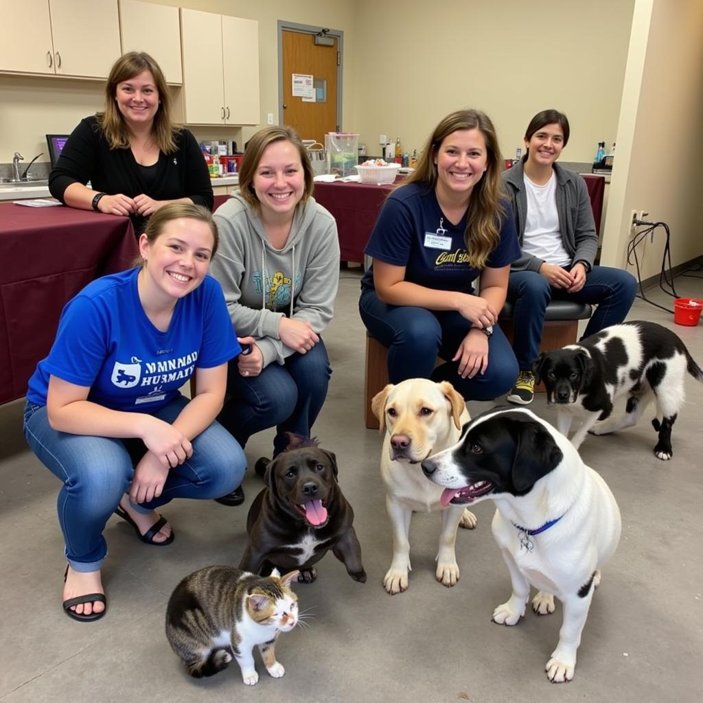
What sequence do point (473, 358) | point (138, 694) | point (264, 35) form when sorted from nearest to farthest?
point (138, 694), point (473, 358), point (264, 35)

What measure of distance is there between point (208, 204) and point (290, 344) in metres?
1.02

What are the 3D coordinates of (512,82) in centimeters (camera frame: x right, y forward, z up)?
(162, 604, 271)

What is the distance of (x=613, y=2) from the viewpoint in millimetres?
5246

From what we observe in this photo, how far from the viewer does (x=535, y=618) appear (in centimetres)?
154

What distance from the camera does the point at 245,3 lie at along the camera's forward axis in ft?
19.4

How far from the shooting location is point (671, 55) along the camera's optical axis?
4406 mm

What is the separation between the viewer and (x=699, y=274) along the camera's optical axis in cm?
580

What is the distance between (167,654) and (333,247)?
1289 millimetres

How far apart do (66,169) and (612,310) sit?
2.38m

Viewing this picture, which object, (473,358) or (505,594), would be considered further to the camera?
(473,358)

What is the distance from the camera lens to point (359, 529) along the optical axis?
1.90m

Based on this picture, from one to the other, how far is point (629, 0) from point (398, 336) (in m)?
4.78

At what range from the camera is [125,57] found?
2.22m

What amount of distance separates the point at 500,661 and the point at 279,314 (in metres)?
1.14

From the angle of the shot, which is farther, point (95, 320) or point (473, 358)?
point (473, 358)

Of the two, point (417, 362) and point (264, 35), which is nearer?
point (417, 362)

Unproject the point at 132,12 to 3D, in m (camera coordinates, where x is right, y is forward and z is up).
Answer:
(-1.76, 4.83, 2.72)

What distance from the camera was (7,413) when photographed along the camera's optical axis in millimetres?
2660

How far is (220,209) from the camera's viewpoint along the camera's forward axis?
6.15 feet

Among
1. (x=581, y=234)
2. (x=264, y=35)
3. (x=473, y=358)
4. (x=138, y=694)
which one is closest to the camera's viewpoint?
(x=138, y=694)

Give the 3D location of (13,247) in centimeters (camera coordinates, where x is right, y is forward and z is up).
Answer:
(-108, 192, 33)

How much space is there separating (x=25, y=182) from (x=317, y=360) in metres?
3.85
